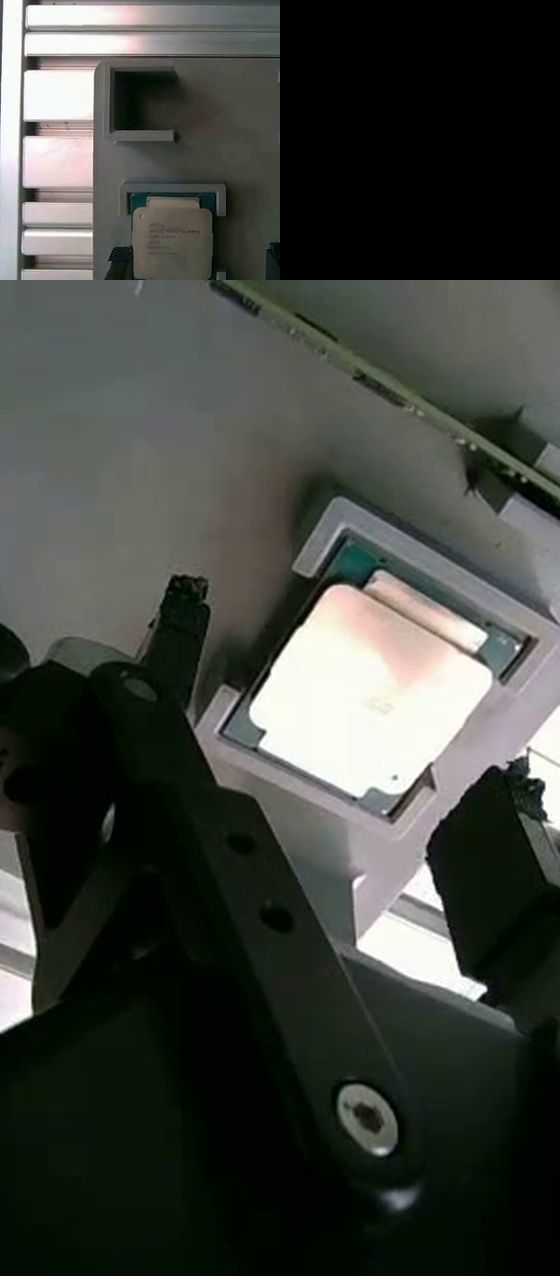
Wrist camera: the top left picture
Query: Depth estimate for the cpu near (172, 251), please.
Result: About 18.6 centimetres
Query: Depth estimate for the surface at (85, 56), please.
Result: About 21.4 centimetres
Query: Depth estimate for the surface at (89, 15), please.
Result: About 21.2 centimetres
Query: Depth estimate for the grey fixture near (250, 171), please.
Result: About 19.5 centimetres
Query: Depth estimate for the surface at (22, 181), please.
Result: About 21.9 centimetres
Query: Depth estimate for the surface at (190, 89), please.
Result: About 19.9 centimetres
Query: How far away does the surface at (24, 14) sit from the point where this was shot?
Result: About 21.7 centimetres
